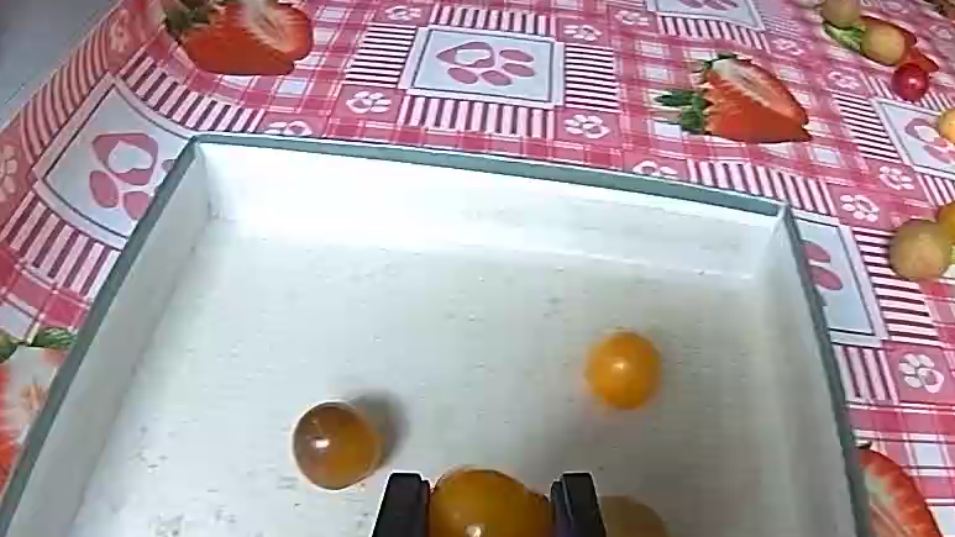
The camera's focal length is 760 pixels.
Trimming one side off the image so that the orange tomato seen at (x=624, y=368) stays in, which side goes, the left or right?
Answer:
left
If depth keying removed only the more distant of the brown round fruit seen at (x=487, y=524) and the orange tomato seen at (x=624, y=368), would the orange tomato seen at (x=624, y=368) stay in the picture?
Answer:
no
Suppose a cable pulls the brown round fruit seen at (x=487, y=524) and the orange tomato seen at (x=624, y=368) toward the lens at the same speed. Does the orange tomato seen at (x=624, y=368) arrive first?
Answer:
no
Looking from the bottom of the picture upward, is the orange tomato seen at (x=624, y=368) seen later than the brown round fruit seen at (x=487, y=524)?
Answer:
yes
